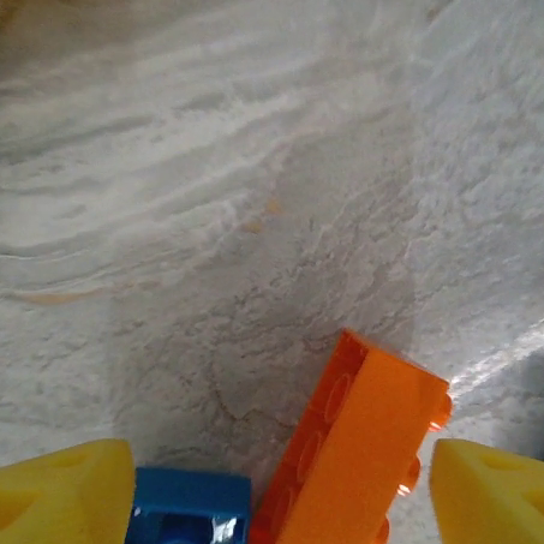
[request] Which border of the image, left or right, is farther from the blue brick at 184,528?
[reply] right
[request] If this photo were mirrored horizontally, would the orange brick at 359,468 appear to the right or left of the blue brick at 184,528?
[reply] left
